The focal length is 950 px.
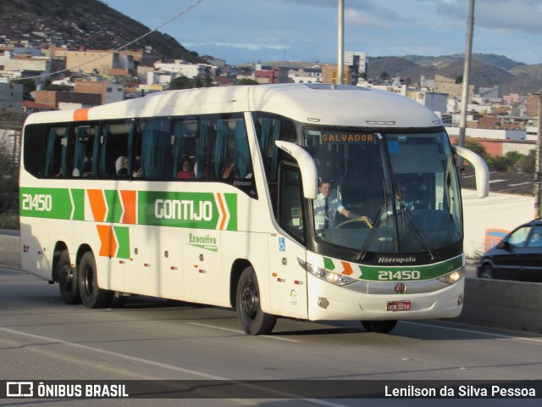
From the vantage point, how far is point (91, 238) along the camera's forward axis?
18.1 metres

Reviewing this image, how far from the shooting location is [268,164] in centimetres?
1322

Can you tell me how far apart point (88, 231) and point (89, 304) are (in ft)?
4.57

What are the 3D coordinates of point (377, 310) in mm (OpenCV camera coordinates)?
(1390, 1401, 12406)

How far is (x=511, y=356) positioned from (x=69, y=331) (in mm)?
6295

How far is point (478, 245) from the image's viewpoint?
62.5m

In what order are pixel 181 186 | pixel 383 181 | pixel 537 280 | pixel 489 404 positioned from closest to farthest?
pixel 489 404 < pixel 383 181 < pixel 181 186 < pixel 537 280

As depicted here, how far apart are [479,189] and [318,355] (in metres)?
3.52

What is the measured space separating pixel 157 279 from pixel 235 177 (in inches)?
121

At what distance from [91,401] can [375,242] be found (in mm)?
4889

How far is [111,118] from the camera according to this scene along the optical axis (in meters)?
17.7

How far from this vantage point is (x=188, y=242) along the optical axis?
15.2 metres

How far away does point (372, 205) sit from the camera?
12.5m

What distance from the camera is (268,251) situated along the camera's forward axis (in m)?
13.2

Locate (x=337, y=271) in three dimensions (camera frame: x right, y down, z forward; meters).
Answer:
(0.86, 0.89, 12.33)

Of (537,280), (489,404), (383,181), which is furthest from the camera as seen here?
(537,280)

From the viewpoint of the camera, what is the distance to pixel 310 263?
489 inches

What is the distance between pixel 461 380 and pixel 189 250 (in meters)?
6.12

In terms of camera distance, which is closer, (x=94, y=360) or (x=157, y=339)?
(x=94, y=360)

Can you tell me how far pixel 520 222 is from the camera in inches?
2416

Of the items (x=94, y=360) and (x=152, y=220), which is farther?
(x=152, y=220)

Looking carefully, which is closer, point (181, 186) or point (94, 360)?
point (94, 360)

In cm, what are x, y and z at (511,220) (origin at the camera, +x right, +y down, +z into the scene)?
(1579, 114, 6238)
